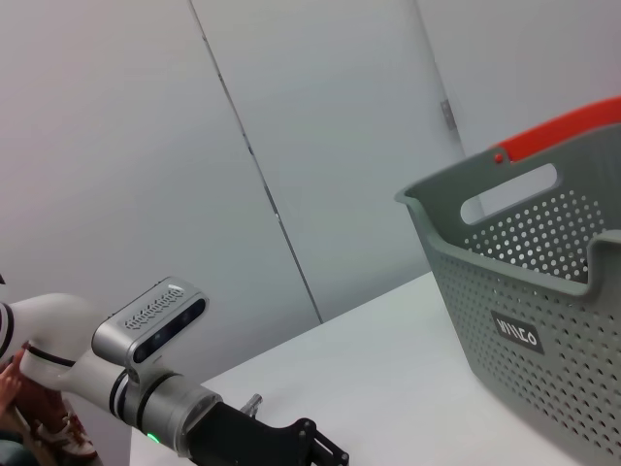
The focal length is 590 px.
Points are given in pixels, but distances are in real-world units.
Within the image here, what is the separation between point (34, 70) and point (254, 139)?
1.010ft

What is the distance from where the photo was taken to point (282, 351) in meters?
0.837

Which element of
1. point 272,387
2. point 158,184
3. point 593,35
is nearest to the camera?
point 593,35

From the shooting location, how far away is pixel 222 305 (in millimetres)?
923

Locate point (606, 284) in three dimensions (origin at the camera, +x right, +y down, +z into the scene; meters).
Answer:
(0.148, 0.025, 0.302)

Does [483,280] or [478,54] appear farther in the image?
[478,54]

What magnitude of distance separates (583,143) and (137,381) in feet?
1.600

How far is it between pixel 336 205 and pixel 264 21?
28.7 cm

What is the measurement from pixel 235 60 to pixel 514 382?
1.933 feet

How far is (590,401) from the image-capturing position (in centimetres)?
37.1

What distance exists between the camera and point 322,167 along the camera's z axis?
35.40 inches

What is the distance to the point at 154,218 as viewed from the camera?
0.876 m

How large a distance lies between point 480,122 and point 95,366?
60.1 cm

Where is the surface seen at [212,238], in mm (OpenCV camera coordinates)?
(-160, 4, 896)

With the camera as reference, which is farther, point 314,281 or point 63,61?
point 314,281

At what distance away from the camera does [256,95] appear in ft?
2.818

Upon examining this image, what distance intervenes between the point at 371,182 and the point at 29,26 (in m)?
0.521

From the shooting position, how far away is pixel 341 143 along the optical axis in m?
0.895

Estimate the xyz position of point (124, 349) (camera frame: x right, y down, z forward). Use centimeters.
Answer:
(-15.7, 9.3, 48.4)

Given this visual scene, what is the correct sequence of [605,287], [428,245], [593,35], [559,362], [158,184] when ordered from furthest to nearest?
[158,184], [593,35], [428,245], [559,362], [605,287]

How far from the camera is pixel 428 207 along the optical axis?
0.577 metres

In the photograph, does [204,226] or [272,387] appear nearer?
[272,387]

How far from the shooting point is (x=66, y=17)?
792mm
